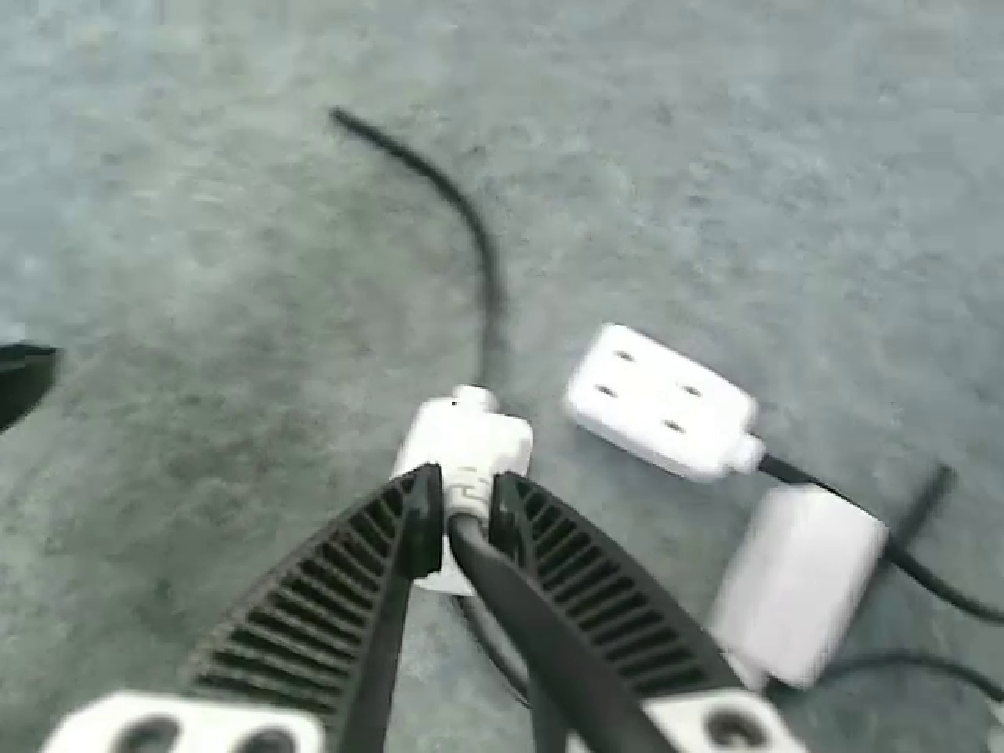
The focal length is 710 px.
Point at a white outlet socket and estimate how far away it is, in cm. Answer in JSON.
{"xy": [659, 400], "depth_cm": 20.2}
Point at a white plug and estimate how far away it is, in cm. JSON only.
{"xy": [466, 440], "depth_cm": 14.8}
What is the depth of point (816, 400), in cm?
22.4
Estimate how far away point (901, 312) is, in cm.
23.3
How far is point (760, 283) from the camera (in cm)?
23.5
